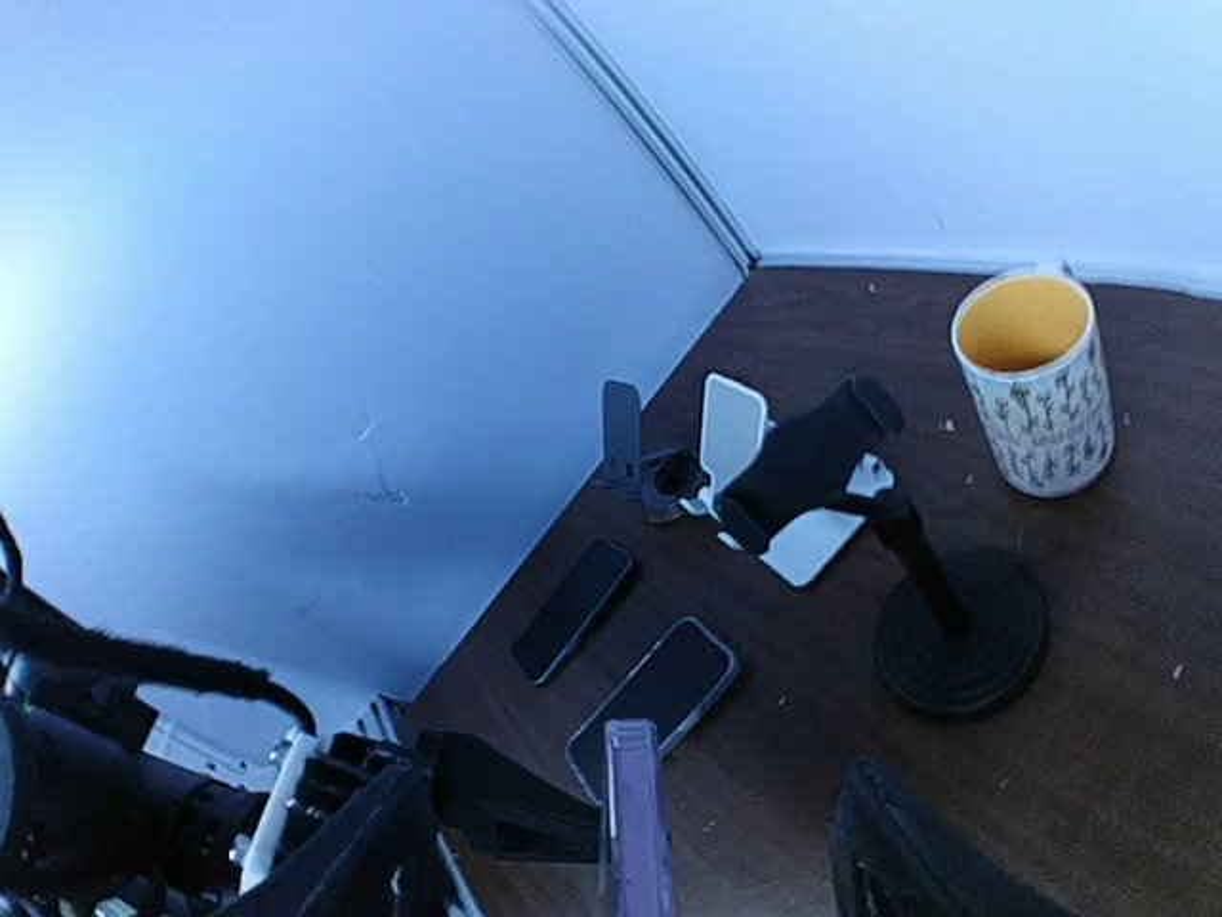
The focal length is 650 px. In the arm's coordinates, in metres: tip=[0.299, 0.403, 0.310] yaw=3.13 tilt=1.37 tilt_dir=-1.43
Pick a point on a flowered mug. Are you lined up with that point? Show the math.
Flowered mug: pixel (1024, 333)
Going straight down, the gripper lands: below the image
Error right in the image ≈ 0.164 m
Error up in the image ≈ 0.277 m
Image right, in the arm's axes = (cos(yaw), sin(yaw)) = (cos(3.13), sin(3.13)) = (-1.000, 0.012)
Image up, in the arm's axes = (-sin(yaw), cos(yaw)) = (-0.012, -1.000)
Move = error right × image right + error up × image up = 0.164 × (-1.000, 0.012) + 0.277 × (-0.012, -1.000) = (-0.167, -0.275) m
Goal = tip + move = (0.299, 0.403) + (-0.167, -0.275) = (0.132, 0.128) m
Length of the move = √((-0.167)² + (-0.275)²) = 0.322 m
Lined up (within 0.02 m)? 0.322 ≥ 0.02, so no
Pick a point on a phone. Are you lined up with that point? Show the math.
Phone: pixel (690, 667)
Going straight down, the gripper lands: below the image
Error right in the image ≈ -0.147 m
Error up in the image ≈ 0.223 m
Image right, in the arm's axes = (cos(yaw), sin(yaw)) = (cos(3.13), sin(3.13)) = (-1.000, 0.012)
Image up, in the arm's axes = (-sin(yaw), cos(yaw)) = (-0.012, -1.000)
Move = error right × image right + error up × image up = -0.147 × (-1.000, 0.012) + 0.223 × (-0.012, -1.000) = (0.144, -0.225) m
Goal = tip + move = (0.299, 0.403) + (0.144, -0.225) = (0.443, 0.178) m
Length of the move = √(0.144² + (-0.225)²) = 0.267 m
Lined up (within 0.02 m)? 0.267 ≥ 0.02, so no
